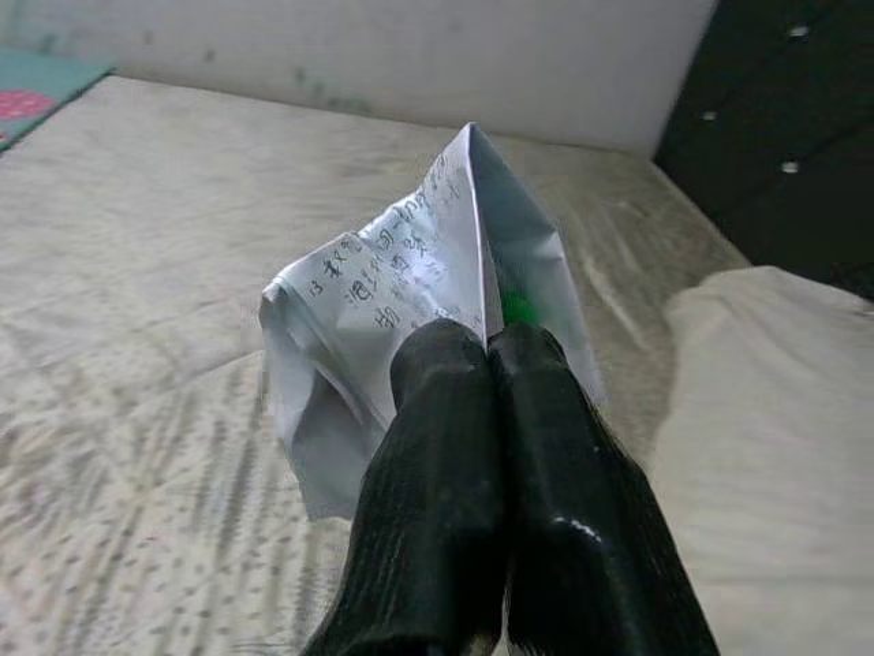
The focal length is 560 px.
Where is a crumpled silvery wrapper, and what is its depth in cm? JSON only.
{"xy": [396, 294], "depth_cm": 13.1}
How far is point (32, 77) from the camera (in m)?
1.006
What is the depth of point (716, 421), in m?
0.515
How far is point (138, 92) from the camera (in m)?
1.069
